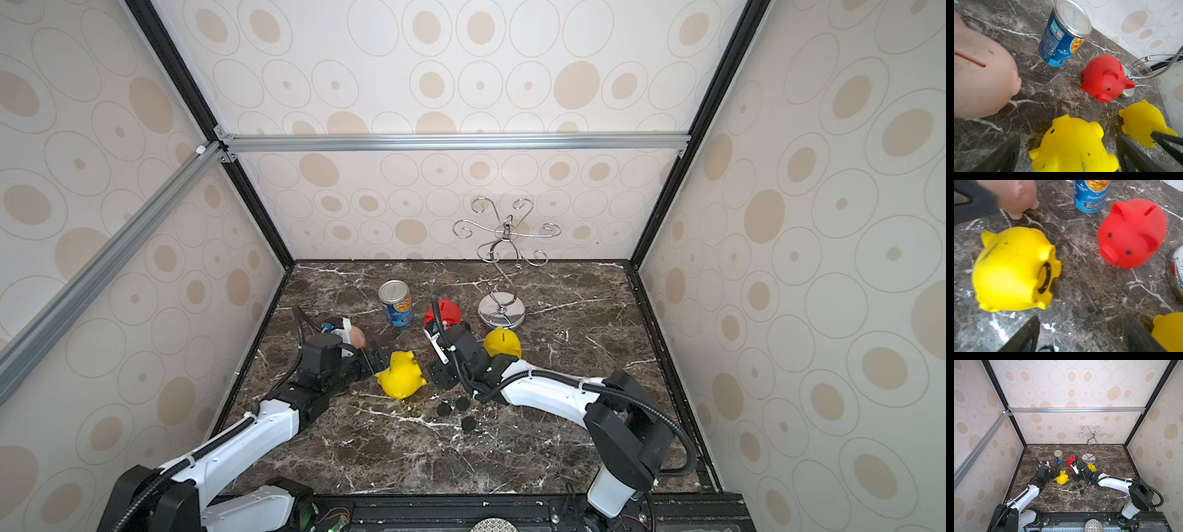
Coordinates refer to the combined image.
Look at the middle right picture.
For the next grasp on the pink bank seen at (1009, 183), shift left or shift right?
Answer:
I'd say left.
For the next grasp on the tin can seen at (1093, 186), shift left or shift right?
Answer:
I'd say right.
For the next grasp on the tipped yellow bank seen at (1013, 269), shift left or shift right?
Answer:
I'd say left.
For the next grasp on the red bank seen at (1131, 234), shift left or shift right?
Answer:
I'd say right.
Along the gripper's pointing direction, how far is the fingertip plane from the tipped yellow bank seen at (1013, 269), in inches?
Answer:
Looks like 1.7 inches.
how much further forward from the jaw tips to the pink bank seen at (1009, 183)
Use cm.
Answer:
Approx. 16.4 centimetres.
